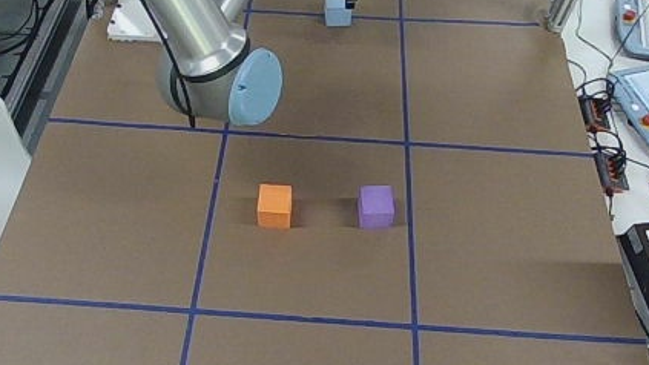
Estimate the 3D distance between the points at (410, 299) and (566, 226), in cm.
35.8
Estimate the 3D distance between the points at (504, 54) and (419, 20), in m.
0.227
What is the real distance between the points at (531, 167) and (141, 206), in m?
0.813
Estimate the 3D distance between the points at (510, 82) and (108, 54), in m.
0.968
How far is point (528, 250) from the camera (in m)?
1.089
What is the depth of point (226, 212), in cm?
113.4
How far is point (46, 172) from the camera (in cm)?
118.6
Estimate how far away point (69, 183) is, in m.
1.173
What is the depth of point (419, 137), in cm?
124.6
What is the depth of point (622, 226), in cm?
123.0
